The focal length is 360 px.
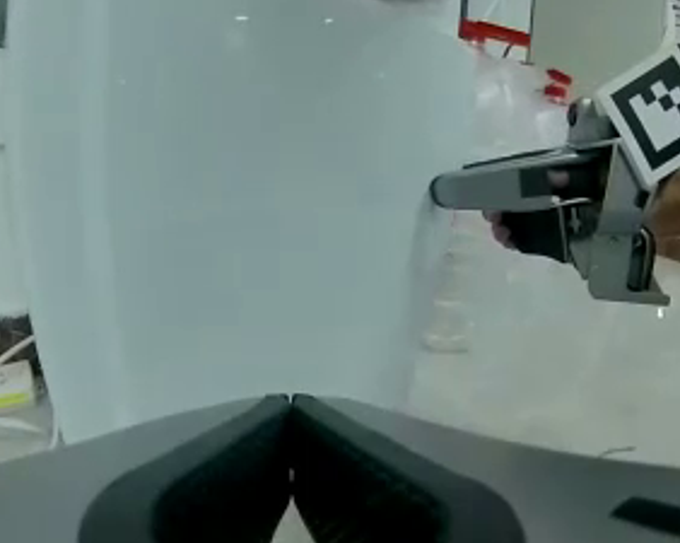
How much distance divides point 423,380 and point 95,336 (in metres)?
0.462

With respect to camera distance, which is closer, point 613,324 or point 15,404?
point 15,404

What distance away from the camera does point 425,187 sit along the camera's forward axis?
254mm

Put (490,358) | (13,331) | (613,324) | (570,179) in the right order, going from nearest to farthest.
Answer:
(570,179)
(13,331)
(490,358)
(613,324)

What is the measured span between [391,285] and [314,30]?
0.554 feet

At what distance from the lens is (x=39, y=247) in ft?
0.361

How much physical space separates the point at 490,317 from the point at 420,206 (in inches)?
18.77

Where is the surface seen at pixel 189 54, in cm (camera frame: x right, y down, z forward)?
(-5.6, -8.2, 11.5)

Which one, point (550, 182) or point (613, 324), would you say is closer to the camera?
point (550, 182)

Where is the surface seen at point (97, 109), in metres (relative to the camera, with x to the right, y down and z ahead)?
(-0.086, -0.056, 0.104)

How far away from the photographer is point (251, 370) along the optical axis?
0.601 ft

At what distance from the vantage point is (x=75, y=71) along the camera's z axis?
0.096 metres

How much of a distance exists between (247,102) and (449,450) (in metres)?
0.137

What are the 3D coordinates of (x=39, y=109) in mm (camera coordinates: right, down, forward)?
(-106, -55, 95)

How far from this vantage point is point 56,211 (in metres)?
0.109

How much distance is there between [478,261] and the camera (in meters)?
0.578

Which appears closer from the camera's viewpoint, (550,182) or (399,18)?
(399,18)

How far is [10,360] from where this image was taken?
1.054 feet

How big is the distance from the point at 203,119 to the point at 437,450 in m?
0.133

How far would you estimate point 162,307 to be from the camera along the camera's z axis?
142mm

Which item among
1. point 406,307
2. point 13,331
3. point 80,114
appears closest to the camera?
point 80,114

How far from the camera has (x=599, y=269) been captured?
0.228 m

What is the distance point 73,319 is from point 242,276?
0.243 feet
